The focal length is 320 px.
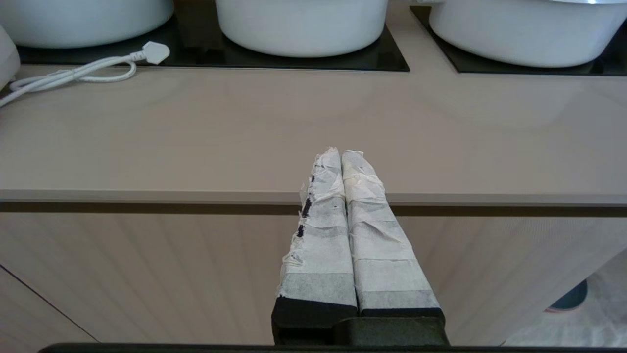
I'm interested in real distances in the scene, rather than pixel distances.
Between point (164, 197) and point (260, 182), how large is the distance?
0.099 m

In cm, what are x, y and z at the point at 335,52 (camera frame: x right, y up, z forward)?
(3.5, 20.7, 52.3)

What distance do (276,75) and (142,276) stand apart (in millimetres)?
344

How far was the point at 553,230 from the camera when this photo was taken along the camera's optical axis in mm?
373

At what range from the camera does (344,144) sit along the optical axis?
1.254 feet

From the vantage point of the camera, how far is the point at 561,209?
0.357 metres

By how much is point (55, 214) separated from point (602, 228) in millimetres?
619

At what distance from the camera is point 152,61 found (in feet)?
1.583

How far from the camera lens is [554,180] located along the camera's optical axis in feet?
1.146

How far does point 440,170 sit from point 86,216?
0.393 meters

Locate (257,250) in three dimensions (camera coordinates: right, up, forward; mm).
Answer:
(-68, -85, 389)

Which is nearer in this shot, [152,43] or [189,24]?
[152,43]

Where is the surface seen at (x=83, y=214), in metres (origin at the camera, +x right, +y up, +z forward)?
(-0.250, -0.037, 0.347)

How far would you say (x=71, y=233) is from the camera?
368 millimetres

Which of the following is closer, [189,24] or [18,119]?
[18,119]

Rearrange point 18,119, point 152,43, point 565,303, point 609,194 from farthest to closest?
1. point 565,303
2. point 152,43
3. point 18,119
4. point 609,194

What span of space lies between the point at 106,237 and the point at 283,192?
223 millimetres

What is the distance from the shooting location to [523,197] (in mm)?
336

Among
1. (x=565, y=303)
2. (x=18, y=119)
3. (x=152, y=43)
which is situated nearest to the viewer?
(x=18, y=119)

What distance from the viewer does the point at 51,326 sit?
1.770 ft

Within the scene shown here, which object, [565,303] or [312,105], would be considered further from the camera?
[565,303]

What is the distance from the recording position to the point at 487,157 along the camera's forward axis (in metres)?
0.374

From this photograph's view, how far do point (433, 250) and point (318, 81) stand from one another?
0.944 ft
